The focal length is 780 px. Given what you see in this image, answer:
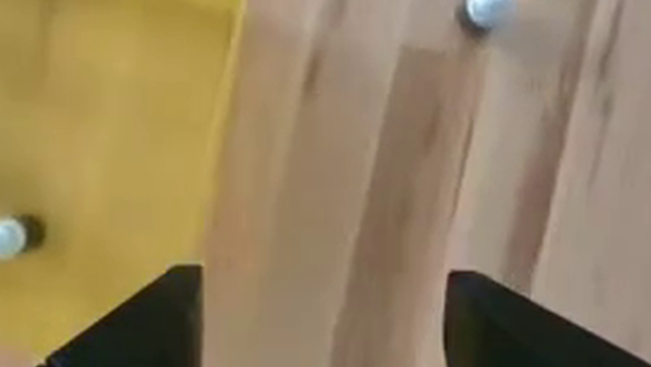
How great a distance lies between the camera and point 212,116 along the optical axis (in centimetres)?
39.2

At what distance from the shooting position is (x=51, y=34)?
15.57 inches

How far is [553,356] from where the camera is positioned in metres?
0.08

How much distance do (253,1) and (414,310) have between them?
0.17 m

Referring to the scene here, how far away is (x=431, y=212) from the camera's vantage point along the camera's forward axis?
0.39 meters

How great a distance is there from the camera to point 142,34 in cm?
39.4

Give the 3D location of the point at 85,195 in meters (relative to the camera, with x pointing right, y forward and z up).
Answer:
(-0.125, 0.395, -0.006)

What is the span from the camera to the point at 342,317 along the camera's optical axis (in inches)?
15.36

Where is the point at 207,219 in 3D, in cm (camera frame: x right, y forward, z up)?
(-6.0, 39.2, -1.8)

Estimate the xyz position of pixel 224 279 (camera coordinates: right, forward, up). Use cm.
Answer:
(-5.2, 39.2, -4.8)

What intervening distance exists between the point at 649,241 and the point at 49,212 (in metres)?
0.30

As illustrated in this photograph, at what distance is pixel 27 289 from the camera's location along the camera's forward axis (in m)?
0.40

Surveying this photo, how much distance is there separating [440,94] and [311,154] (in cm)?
7.1

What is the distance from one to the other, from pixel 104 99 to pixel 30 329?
0.413ft

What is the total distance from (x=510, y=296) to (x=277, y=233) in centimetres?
29.7

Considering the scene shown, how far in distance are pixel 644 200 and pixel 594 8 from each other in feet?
0.32

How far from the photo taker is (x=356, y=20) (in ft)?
1.28

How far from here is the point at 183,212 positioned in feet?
1.29
